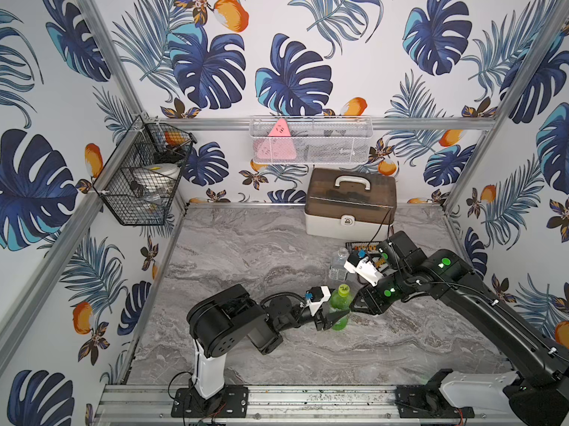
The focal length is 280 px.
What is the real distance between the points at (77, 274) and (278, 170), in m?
0.748
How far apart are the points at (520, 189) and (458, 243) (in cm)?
35.8
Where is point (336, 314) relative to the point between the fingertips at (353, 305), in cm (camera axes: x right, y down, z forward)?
-3.6, 3.8, 5.4
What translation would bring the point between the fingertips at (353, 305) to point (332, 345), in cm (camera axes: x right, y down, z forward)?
-3.5, 16.1, 15.7
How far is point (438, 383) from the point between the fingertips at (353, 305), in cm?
26.3
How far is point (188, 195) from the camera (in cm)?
124.4
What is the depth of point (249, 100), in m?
0.906
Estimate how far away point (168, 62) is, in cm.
81.7
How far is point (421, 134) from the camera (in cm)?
100.7
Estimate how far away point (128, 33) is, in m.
0.763
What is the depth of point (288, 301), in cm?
70.9
